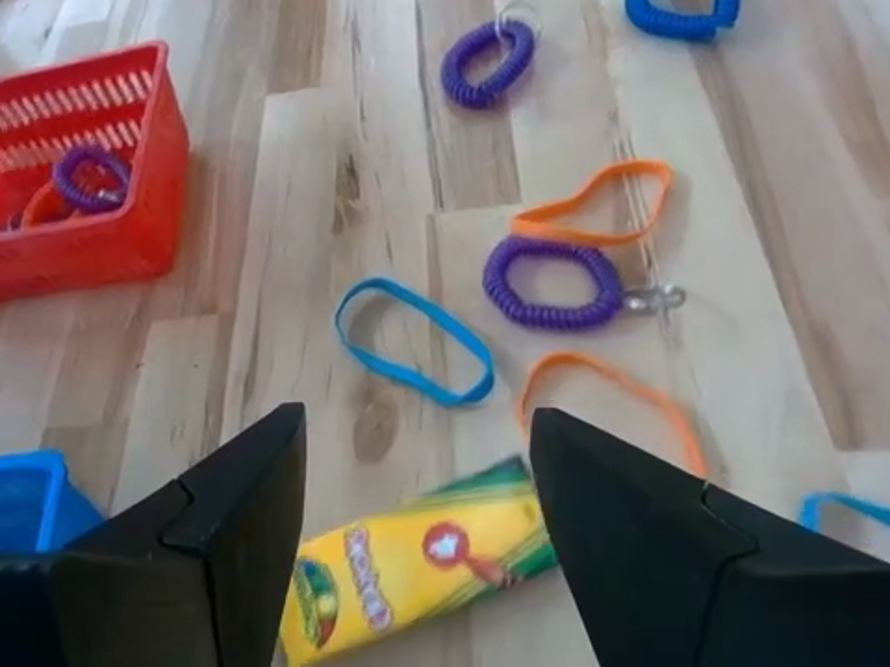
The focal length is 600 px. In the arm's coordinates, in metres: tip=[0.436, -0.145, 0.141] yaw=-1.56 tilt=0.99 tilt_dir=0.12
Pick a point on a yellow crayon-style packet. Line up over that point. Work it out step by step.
Yellow crayon-style packet: pixel (431, 554)
Spot straight below the gripper: (447, 584)
Offset right in the image ≈ -0.004 m
Offset up in the image ≈ 0.009 m
Image right, in the arm's axes = (cos(yaw), sin(yaw)) = (cos(-1.56), sin(-1.56)) = (0.011, -1.000)
Image up, in the arm's axes = (-sin(yaw), cos(yaw)) = (1.000, 0.011)
Move = offset right · image right + offset up · image up = -0.004 · (0.011, -1.000) + 0.009 · (1.000, 0.011) = (0.009, 0.004) m
Goal = tip + move = (0.436, -0.145) + (0.009, 0.004) = (0.445, -0.141) m
Distance to move = √(0.009² + 0.004²) = 0.010 m
Lined up before the move (within 0.02 m)? 0.010 < 0.02, so yes
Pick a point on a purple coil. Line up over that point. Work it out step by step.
Purple coil: pixel (568, 317)
Spot straight below the gripper: (447, 584)
Offset right in the image ≈ 0.055 m
Offset up in the image ≈ 0.094 m
Image right, in the arm's axes = (cos(yaw), sin(yaw)) = (cos(-1.56), sin(-1.56)) = (0.011, -1.000)
Image up, in the arm's axes = (-sin(yaw), cos(yaw)) = (1.000, 0.011)
Move = offset right · image right + offset up · image up = 0.055 · (0.011, -1.000) + 0.094 · (1.000, 0.011) = (0.095, -0.054) m
Goal = tip + move = (0.436, -0.145) + (0.095, -0.054) = (0.531, -0.199) m
Distance to move = √(0.095² + (-0.054)²) = 0.109 m
Lined up before the move (within 0.02 m)? 0.109 ≥ 0.02, so no
